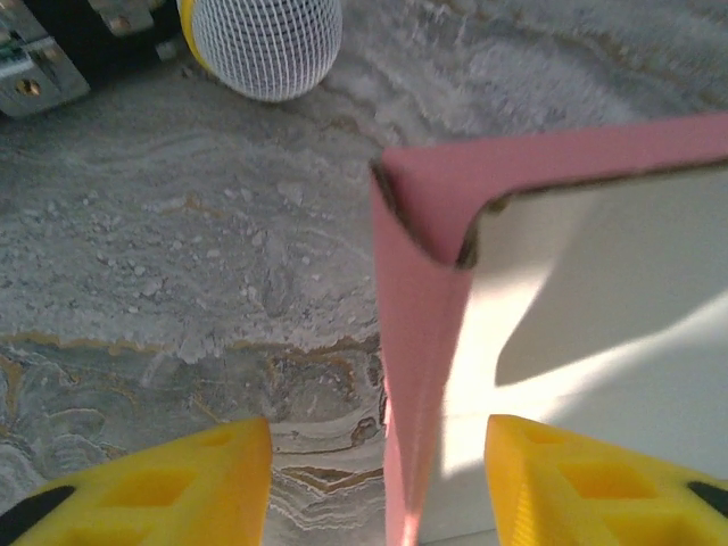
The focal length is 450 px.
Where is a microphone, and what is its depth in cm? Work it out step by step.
Position in the image: (271, 50)
Edges: (191, 51), (338, 51)
Apparent size = 338 − 191 = 147 px
Actual size ≈ 4.7 cm
Depth = focal length × actual size ÷ apparent size = 450 × 4.7 ÷ 147 = 14.4 cm
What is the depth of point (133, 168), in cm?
15.7
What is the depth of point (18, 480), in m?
0.13
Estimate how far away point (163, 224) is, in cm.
15.3
